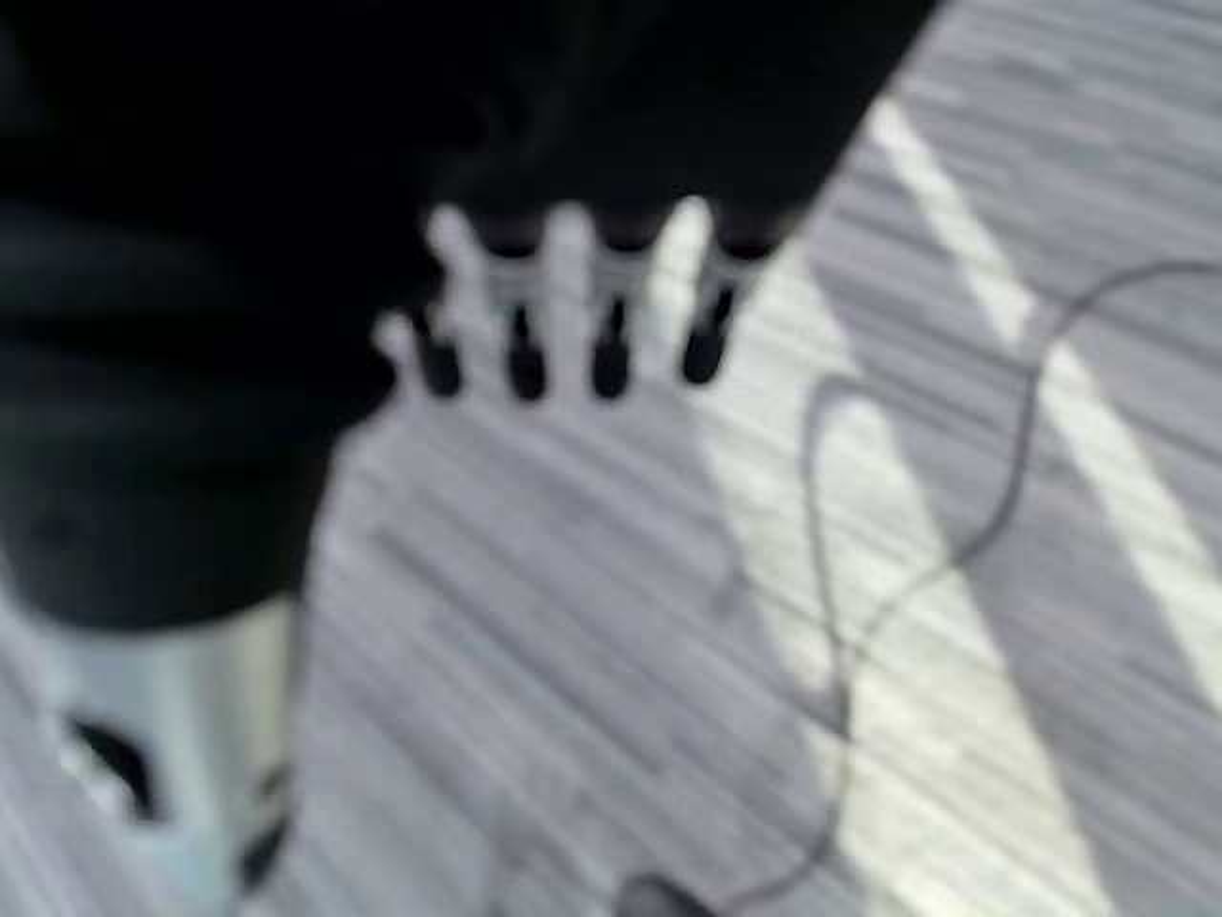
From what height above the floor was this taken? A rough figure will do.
about 0.58 metres

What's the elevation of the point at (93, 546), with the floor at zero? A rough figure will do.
about 0.51 metres

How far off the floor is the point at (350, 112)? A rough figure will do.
about 0.54 metres

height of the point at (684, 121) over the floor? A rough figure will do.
about 0.52 metres

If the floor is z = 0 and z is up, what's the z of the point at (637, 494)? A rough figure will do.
about 0.00 metres

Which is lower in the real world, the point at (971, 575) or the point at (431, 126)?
the point at (971, 575)

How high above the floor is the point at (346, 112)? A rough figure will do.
about 0.54 metres

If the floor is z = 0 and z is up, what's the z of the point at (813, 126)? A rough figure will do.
about 0.52 metres

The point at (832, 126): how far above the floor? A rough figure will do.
about 0.52 metres

